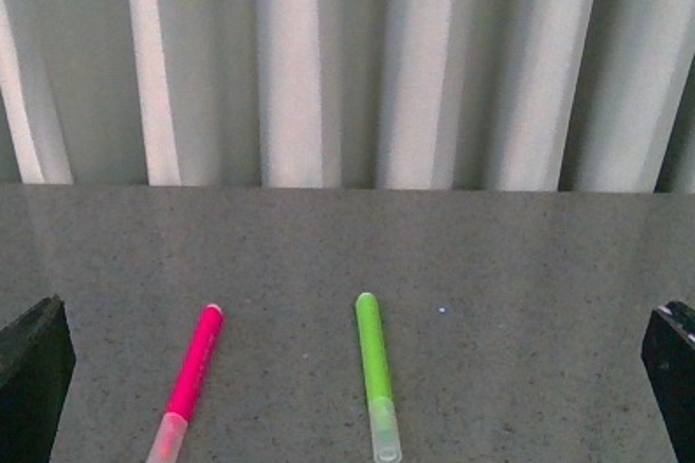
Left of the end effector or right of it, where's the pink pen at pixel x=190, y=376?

left

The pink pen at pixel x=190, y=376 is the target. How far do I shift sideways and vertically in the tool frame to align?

7.0 centimetres to the left / 26.4 centimetres down

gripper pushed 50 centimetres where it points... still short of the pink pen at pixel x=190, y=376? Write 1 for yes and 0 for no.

0

